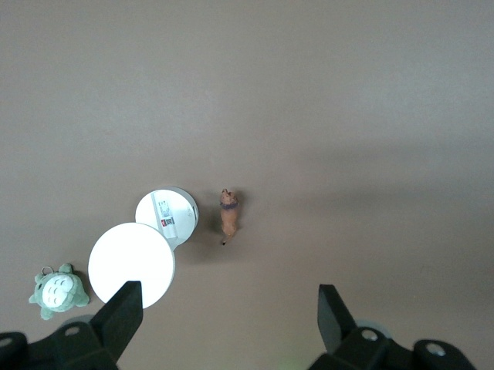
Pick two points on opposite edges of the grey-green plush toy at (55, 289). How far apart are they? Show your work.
Real span ≈ 11.3 cm
Edges: (28, 300), (80, 281)
Apparent span = √((80 - 28)² + (300 - 281)²) = 55 px
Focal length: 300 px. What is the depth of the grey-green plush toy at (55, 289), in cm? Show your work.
Depth = focal length × real span / apparent span = 300 × 11.3 / 55 = 61.6 cm
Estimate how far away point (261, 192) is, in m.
0.60
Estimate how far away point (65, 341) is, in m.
0.10
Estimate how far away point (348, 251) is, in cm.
62.6
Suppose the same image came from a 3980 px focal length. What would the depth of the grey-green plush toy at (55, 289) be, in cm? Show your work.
Depth = focal length × real span / apparent span = 3980 × 11.3 / 55 = 817.7 cm
